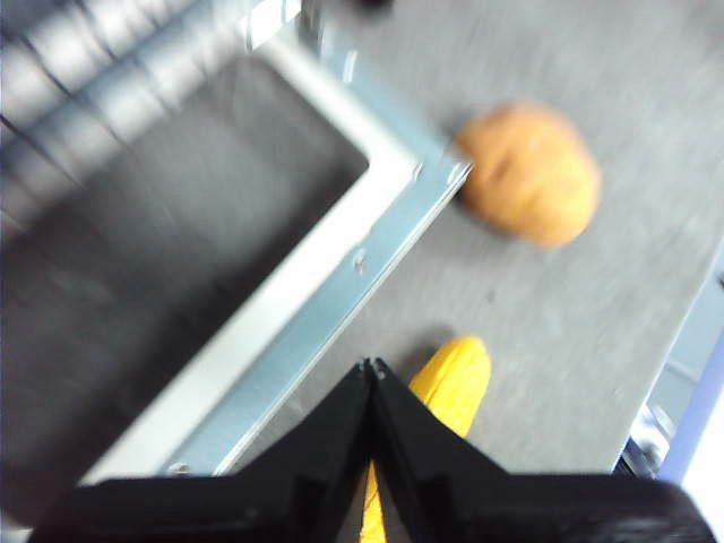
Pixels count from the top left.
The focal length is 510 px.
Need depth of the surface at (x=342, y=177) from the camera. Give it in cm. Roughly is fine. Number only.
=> 31
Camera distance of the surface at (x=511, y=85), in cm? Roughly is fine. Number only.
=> 36
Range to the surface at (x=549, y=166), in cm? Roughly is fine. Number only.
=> 28
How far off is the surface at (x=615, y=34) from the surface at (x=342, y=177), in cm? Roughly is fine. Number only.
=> 27
